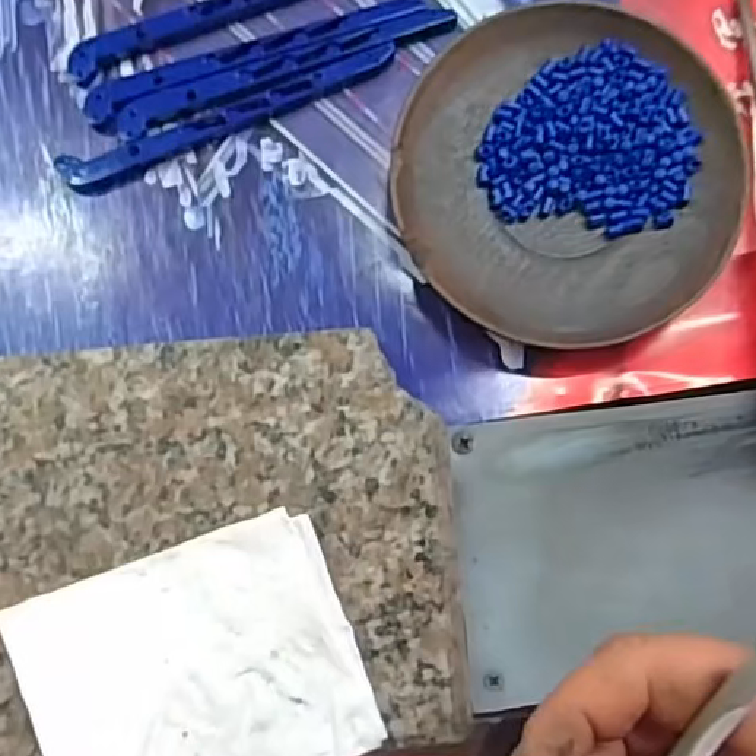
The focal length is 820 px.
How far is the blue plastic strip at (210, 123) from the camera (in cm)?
28.3
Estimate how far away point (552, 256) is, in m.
0.27
